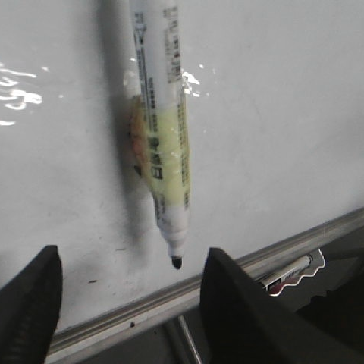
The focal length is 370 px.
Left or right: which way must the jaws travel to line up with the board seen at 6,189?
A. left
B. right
A. left
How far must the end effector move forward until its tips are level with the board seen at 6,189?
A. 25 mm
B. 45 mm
A. 25 mm
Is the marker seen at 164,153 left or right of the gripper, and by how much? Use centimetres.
Right: 1.2 cm
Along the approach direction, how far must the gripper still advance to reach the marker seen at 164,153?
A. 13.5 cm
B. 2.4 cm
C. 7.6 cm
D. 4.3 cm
D. 4.3 cm
